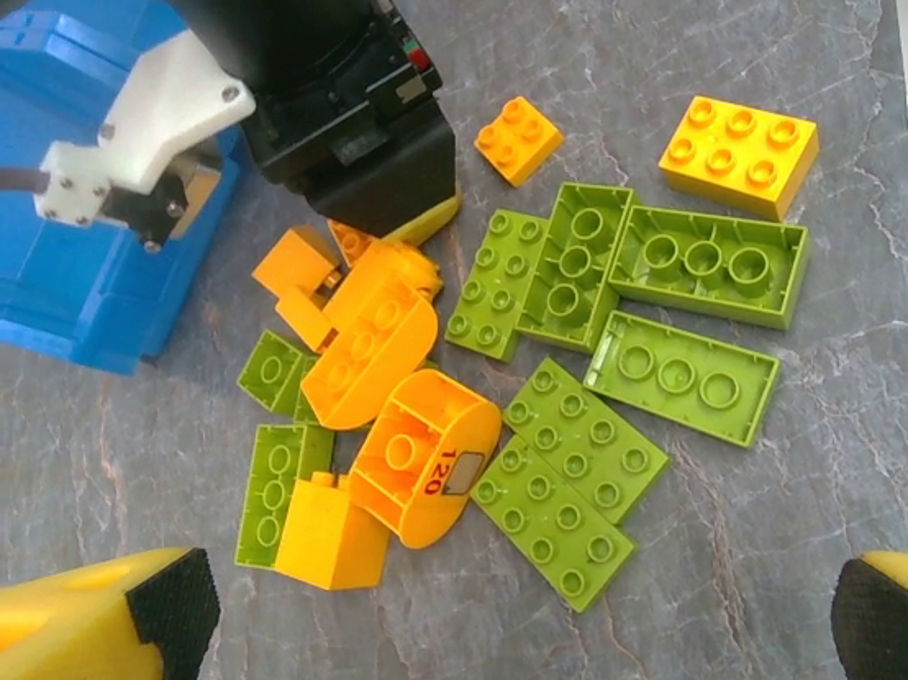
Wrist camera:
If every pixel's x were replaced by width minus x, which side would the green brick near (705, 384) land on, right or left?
left

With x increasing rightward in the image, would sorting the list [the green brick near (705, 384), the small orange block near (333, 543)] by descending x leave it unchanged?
yes

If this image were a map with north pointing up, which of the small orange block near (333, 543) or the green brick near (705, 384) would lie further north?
the green brick

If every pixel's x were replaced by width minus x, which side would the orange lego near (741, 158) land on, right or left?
left

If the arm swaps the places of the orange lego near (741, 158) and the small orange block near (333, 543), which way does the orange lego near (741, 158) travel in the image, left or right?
left

